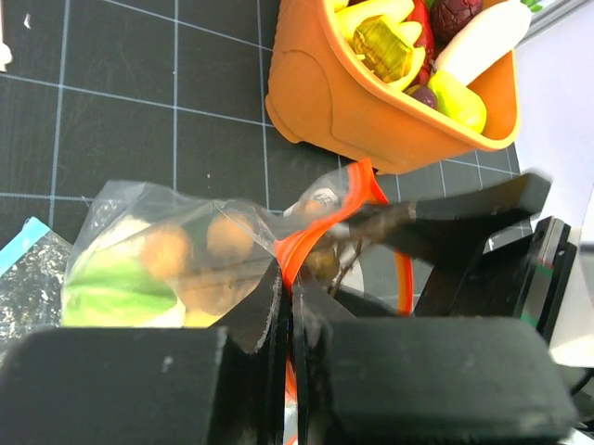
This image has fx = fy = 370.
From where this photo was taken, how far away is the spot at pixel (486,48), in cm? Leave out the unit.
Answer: 41.4
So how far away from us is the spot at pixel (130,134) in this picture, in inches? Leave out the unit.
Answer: 14.1
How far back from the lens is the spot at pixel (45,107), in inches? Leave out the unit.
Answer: 12.8
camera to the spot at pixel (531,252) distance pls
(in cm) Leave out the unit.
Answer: 15.2
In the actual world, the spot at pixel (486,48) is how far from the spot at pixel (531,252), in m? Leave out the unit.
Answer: 0.358
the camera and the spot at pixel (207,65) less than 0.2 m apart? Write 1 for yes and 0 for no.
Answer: 0
